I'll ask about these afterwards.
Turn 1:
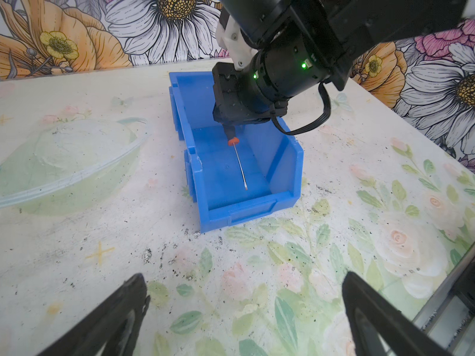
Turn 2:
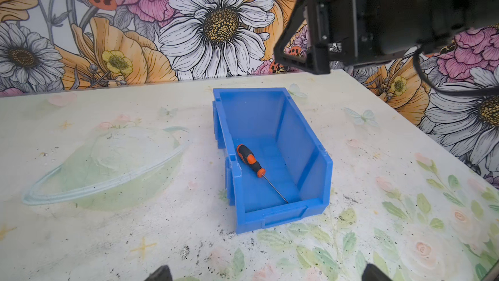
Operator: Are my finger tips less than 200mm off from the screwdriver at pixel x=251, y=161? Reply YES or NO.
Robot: NO
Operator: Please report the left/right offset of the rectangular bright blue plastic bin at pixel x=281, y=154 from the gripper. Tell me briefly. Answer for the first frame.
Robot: Just about 60mm right.
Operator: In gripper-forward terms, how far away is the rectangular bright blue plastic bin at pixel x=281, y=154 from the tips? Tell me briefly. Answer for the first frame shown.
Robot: Approx. 234mm.
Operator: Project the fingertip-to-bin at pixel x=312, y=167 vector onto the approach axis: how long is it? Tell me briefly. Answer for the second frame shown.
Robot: The bin at pixel x=312, y=167: 235mm.
